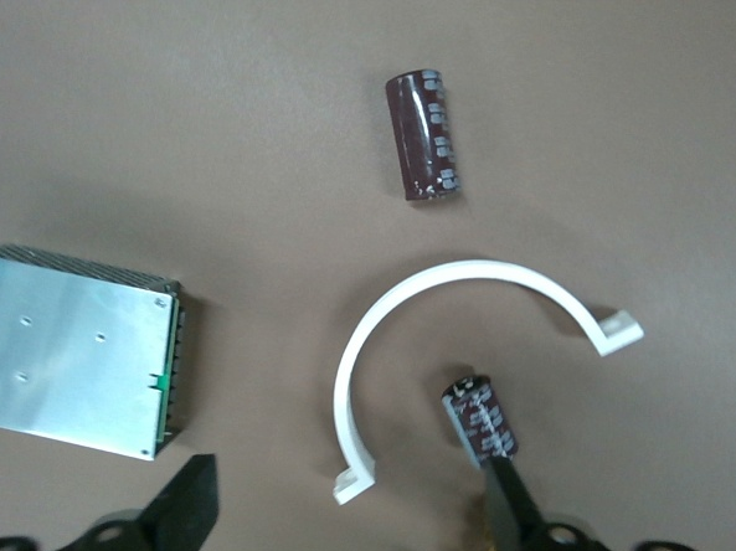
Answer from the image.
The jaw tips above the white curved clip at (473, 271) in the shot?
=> No.
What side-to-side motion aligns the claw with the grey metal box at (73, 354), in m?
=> 0.158 m to the left.
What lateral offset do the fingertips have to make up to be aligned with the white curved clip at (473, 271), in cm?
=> 6.0 cm to the right.
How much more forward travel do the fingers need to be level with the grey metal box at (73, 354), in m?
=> 0.099 m.
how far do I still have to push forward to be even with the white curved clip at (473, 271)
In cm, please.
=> 10.5 cm.
